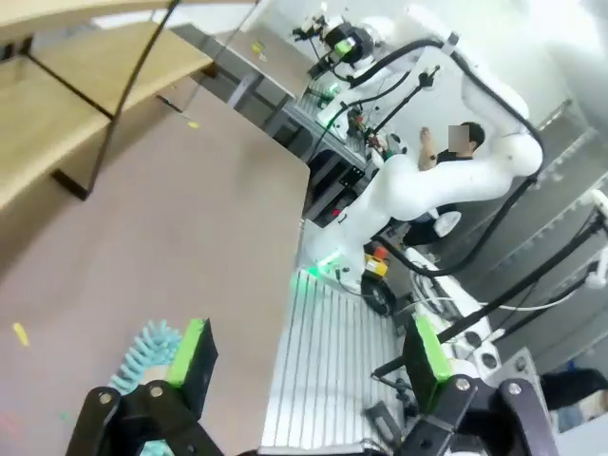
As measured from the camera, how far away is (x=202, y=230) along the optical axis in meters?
0.613

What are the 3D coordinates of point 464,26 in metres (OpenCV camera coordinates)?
(1.451, -2.056, 2.566)

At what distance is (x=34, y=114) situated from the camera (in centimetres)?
31.5

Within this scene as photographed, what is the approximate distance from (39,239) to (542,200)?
149.65 inches

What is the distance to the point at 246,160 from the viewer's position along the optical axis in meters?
0.864

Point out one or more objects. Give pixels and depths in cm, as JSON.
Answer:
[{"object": "shelves", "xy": [57, 114], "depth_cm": 34.2}]

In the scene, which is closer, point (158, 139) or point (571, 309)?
point (158, 139)

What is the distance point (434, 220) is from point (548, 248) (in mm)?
1592

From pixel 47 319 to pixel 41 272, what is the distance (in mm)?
70

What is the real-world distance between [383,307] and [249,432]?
0.740 m

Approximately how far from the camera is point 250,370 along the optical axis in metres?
0.491

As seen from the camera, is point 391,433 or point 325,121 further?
point 325,121

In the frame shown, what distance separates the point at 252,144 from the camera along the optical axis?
934 millimetres

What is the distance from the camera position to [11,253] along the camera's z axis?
13.30 inches

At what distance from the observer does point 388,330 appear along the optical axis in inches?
40.58

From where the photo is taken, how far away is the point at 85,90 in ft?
1.312

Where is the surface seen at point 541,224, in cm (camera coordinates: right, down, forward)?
(231.4, -19.2, 290.0)

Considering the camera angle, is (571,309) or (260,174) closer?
(260,174)
